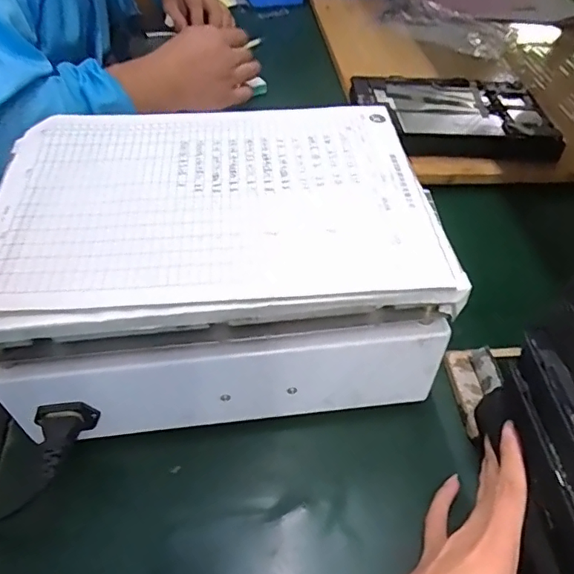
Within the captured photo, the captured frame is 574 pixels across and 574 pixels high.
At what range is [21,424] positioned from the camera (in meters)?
0.344

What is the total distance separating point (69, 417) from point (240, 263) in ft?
0.518

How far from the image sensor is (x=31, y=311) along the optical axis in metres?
0.286

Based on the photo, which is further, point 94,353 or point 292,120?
point 292,120

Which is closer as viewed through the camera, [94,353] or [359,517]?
[94,353]

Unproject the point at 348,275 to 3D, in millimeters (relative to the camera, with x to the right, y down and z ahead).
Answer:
(36, -6, 301)

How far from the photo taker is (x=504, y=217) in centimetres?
64.8

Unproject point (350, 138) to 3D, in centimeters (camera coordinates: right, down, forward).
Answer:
(4.9, -11.4, 40.4)

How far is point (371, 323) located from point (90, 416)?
20.4cm

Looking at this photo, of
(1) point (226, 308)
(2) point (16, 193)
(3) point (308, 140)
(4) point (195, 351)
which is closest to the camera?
(1) point (226, 308)

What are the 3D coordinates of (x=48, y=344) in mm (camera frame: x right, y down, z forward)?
(-140, 35, 297)

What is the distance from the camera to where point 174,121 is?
0.424 metres

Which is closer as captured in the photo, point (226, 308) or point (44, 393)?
point (226, 308)

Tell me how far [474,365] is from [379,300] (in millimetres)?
166

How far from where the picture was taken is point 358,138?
40.5 cm

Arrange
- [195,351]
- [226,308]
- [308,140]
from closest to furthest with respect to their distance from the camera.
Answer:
[226,308] < [195,351] < [308,140]

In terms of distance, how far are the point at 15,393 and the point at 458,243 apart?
0.536m

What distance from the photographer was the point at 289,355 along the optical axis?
0.331 m

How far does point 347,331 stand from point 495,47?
2.571 ft

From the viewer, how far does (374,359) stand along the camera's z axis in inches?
13.46

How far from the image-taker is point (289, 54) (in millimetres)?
975

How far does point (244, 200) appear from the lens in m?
0.355

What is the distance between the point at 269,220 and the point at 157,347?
4.27 inches
